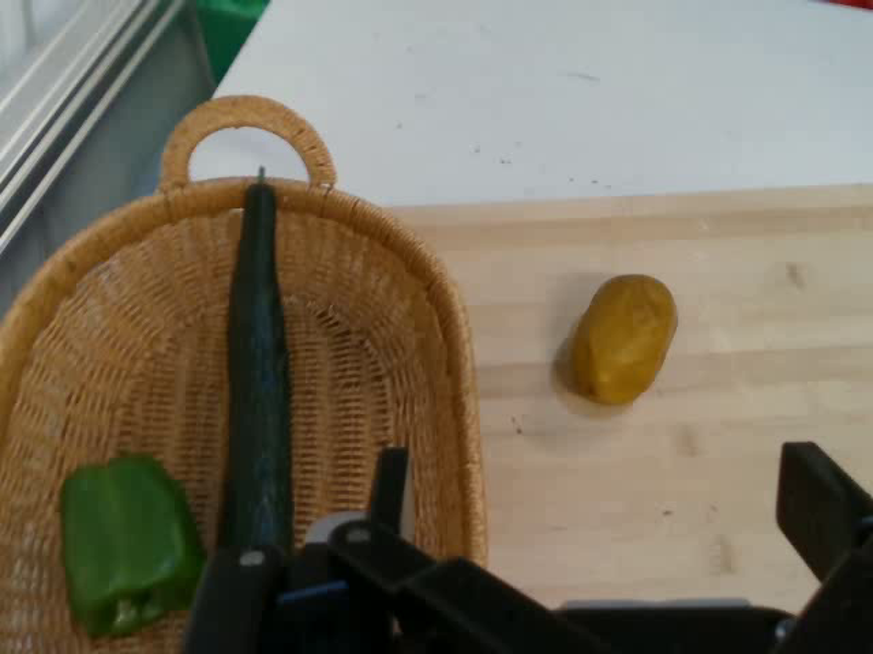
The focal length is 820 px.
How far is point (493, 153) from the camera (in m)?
0.671
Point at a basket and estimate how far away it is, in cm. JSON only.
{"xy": [124, 342], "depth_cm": 52.3}
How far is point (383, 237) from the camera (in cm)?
52.5
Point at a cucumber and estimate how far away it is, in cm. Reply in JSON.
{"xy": [257, 383], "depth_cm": 45.5}
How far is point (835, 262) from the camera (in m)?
0.606
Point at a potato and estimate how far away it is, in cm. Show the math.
Location: (624, 339)
Opposite edges: (585, 398), (659, 281)
Size in pixels = sqrt((659 - 585)**2 + (398 - 281)**2) = 138 px
Physical size ~ 8.9 cm
Depth = focal length * physical size / size in pixels = 820 * 8.9 / 138 = 52.9 cm
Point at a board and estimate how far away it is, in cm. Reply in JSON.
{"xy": [709, 465], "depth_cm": 51.6}
